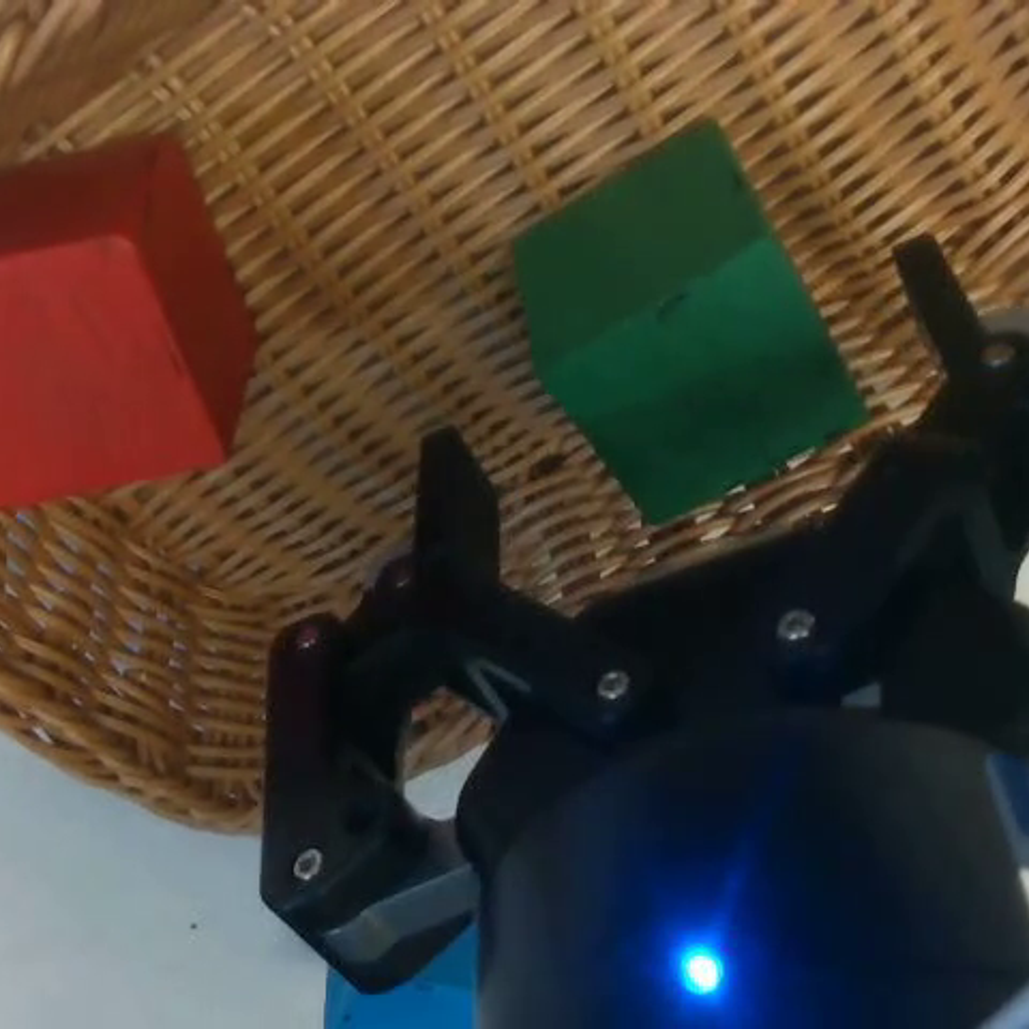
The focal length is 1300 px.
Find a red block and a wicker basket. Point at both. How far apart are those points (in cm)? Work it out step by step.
Red block: pixel (65, 320), depth ≈ 23.1 cm
Wicker basket: pixel (348, 260), depth ≈ 28.5 cm
Gap in the image plane ≈ 4.9 cm
Depth gap = 28.5 − 23.1 = 5.4 cm
Total distance = √(gap in the image plane² + depth gap²) = √(4.9² + 5.4²) = 7.3 cm
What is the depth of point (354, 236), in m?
0.281
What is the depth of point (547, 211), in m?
0.277
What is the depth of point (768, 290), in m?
0.212
